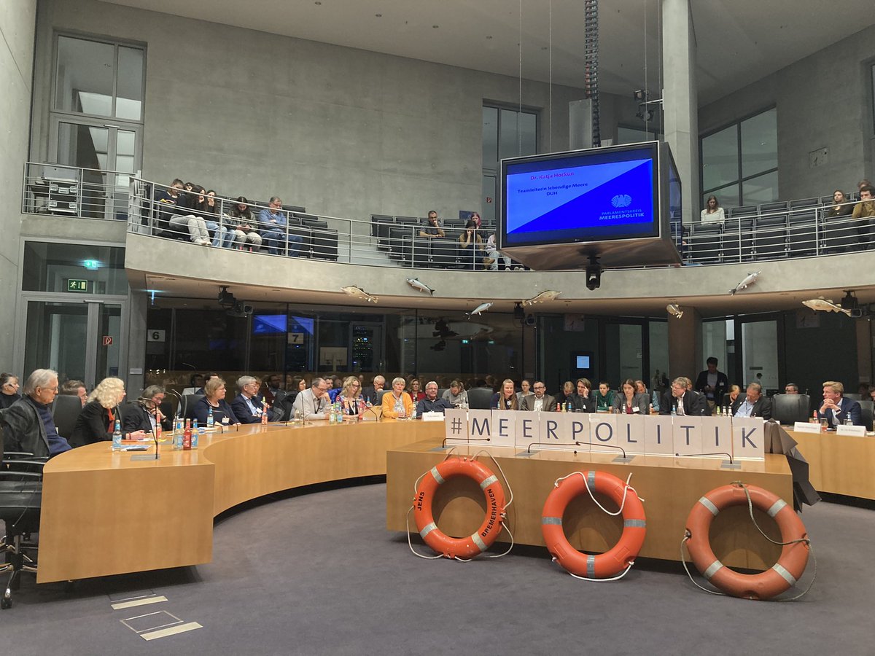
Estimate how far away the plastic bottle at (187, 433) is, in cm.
575.4
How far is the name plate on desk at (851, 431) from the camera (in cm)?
775.4
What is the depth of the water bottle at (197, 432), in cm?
593.0
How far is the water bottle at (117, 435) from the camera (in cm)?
543.6
